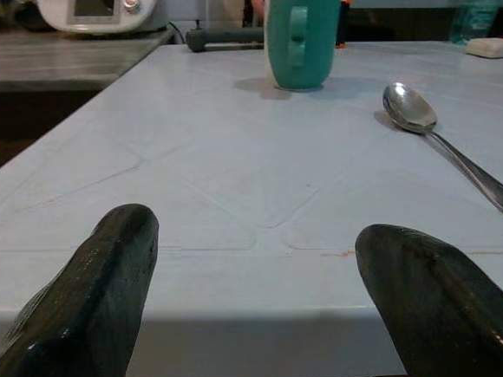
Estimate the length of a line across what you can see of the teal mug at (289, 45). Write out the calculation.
Physical size ≈ 7.4 cm
Opposite edges: (264, 45), (334, 45)
Size in the image = 334 - 264 = 70 px
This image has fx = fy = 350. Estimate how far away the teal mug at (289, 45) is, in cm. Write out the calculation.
Distance from the camera = focal length × physical size / size in the image = 350 × 7.4 / 70 = 37.0 cm
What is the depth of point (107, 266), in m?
0.07
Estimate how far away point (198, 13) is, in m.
1.05
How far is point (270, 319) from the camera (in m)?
0.13
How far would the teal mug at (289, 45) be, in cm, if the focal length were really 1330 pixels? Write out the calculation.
Distance from the camera = focal length × physical size / size in the image = 1330 × 7.4 / 70 = 140.6 cm
